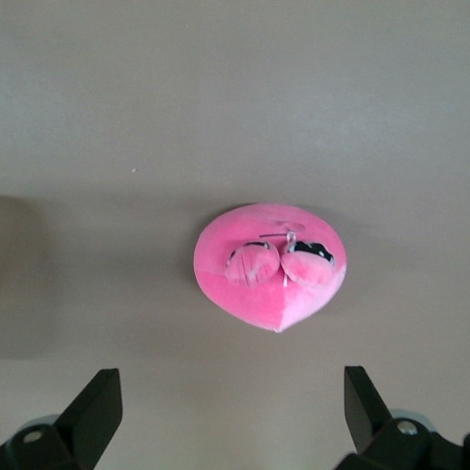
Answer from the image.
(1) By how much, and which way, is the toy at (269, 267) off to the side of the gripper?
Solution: 0.9 in right
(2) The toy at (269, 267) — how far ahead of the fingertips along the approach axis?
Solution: 8.0 in
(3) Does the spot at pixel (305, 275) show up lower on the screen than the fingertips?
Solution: no
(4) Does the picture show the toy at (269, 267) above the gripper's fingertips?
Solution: yes
